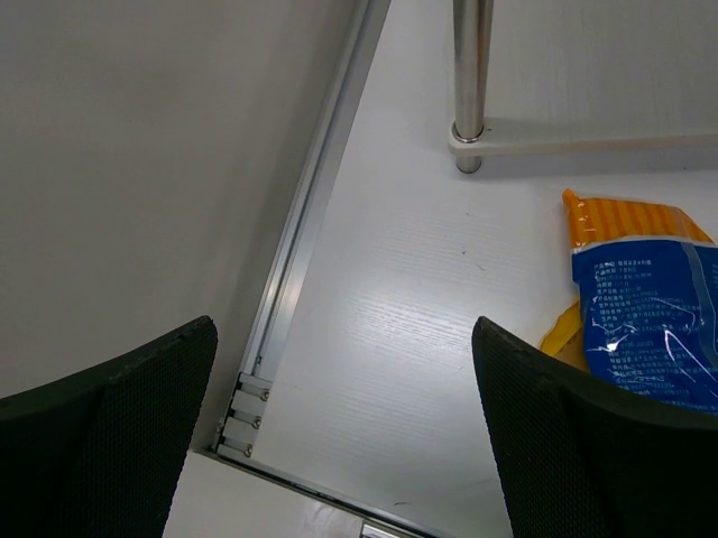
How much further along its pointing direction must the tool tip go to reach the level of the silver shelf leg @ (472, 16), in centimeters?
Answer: approx. 21.0 cm
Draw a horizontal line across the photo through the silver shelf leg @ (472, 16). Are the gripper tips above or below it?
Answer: below
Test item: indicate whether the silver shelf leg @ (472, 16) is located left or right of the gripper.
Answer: right
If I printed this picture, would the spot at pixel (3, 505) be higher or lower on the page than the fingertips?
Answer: lower
